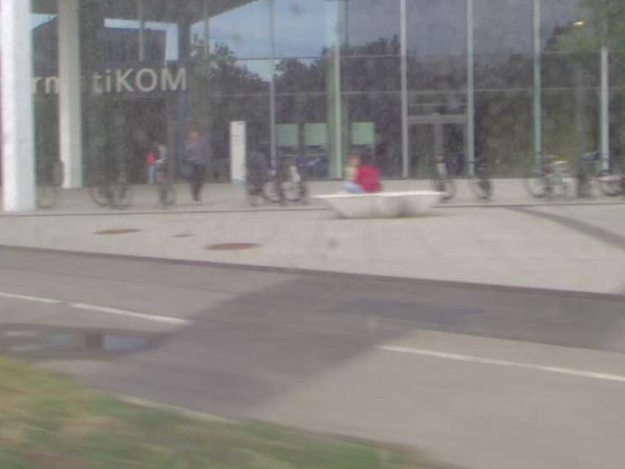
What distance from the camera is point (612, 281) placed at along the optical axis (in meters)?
8.21

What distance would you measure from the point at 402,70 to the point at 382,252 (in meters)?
21.1

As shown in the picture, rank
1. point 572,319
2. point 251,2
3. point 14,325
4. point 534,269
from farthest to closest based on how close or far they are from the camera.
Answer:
point 251,2 > point 534,269 > point 14,325 > point 572,319

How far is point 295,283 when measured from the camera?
8.65 metres

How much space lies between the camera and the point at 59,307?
7957 millimetres

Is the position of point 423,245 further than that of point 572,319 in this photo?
Yes

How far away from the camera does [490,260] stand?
9700 millimetres

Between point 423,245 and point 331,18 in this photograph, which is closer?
point 423,245

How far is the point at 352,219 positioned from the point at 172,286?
6.44m

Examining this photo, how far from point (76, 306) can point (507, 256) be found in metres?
5.08

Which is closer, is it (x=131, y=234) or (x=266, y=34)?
(x=131, y=234)

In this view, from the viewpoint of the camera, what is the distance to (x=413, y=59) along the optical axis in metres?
31.0

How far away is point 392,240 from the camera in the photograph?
1177 centimetres

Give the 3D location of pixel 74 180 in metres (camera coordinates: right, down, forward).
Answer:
(-8.85, -1.94, 30.37)

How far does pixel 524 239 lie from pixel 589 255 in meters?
1.65

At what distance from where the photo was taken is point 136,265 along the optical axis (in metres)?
10.3

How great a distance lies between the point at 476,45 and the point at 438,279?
23.8 meters

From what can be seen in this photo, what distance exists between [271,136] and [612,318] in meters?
25.4

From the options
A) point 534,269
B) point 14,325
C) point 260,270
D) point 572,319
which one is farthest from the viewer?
point 260,270

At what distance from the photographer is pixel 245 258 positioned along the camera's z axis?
35.1 ft

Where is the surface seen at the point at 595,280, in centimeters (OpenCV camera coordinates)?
(282, 44, 827)

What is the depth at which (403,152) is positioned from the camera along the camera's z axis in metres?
31.1

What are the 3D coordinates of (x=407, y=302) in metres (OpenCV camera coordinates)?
(0.87, 0.60, 7.63)
